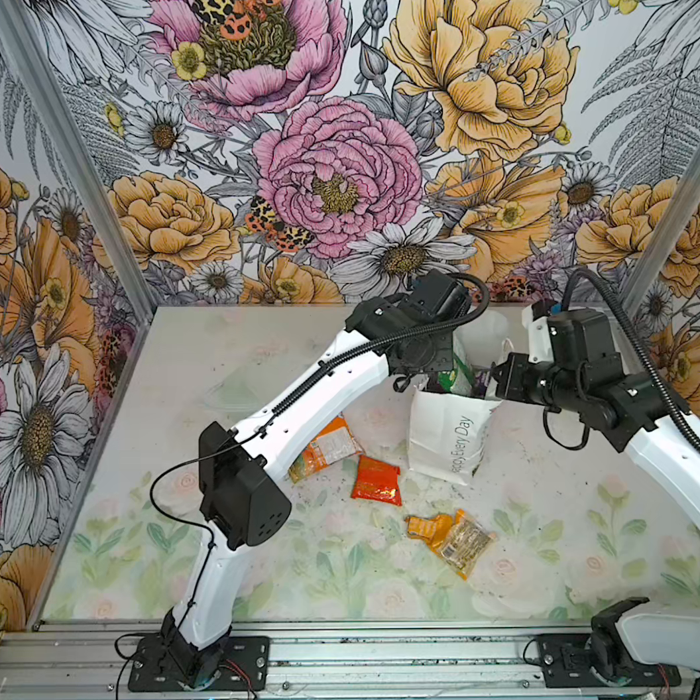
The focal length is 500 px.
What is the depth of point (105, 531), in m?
0.88
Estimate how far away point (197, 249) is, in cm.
113.0
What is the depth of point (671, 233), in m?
1.08
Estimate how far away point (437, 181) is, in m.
1.02
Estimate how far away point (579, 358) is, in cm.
58.4
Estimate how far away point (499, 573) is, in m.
0.84
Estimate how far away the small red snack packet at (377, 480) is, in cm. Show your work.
True size: about 9.2 cm
Endpoints: (352, 476), (402, 483)
Size in pixels = sqrt((402 - 352)^2 + (483 - 476)^2) = 50 px
Distance = focal length * true size / size in pixels = 500 * 9.2 / 50 = 92.0 cm
